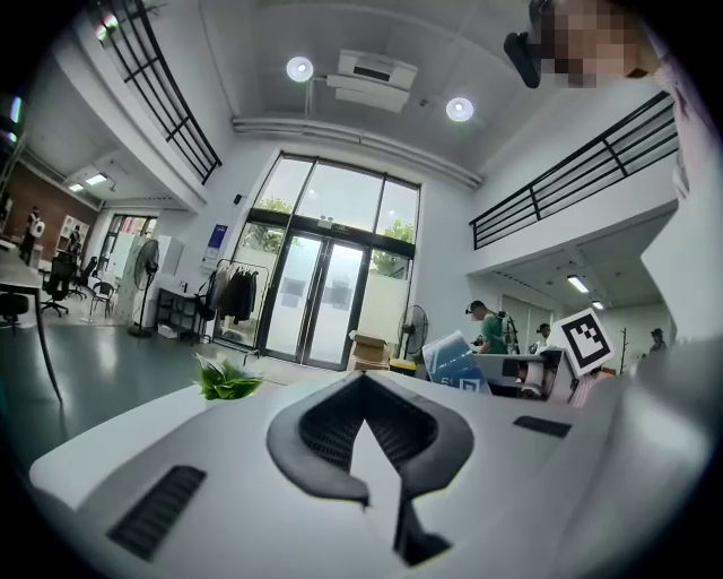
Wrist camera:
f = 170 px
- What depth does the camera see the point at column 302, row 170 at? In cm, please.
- 333 cm
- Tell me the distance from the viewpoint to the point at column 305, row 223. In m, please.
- 3.09 m
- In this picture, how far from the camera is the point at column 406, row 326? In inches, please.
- 104 in
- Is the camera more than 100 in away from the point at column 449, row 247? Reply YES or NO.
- YES
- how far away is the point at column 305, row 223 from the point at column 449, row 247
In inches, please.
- 117 in
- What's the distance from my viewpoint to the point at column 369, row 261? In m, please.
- 3.26 m
